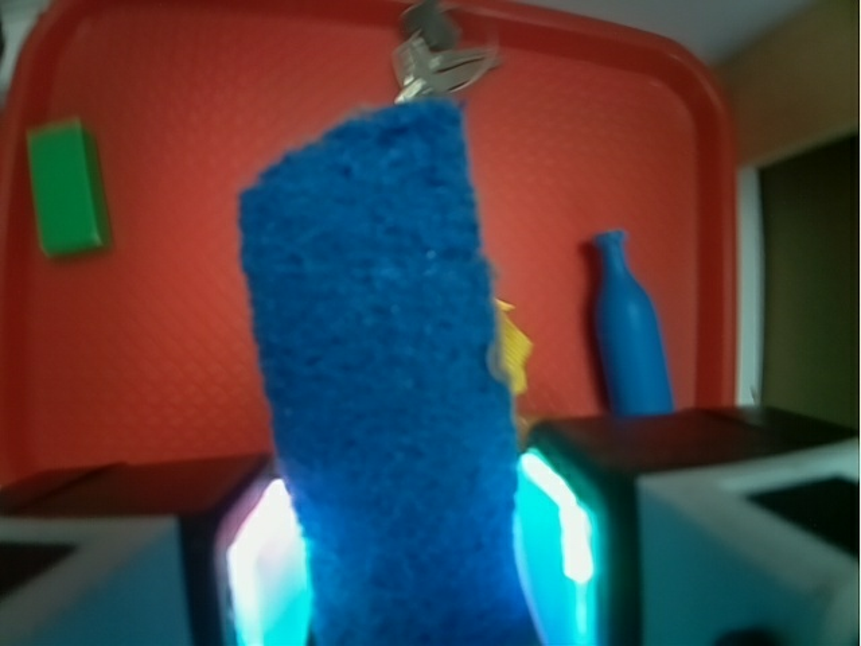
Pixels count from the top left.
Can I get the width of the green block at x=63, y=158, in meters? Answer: 0.033 meters.
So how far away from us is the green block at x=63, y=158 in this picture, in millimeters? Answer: 200 millimeters.
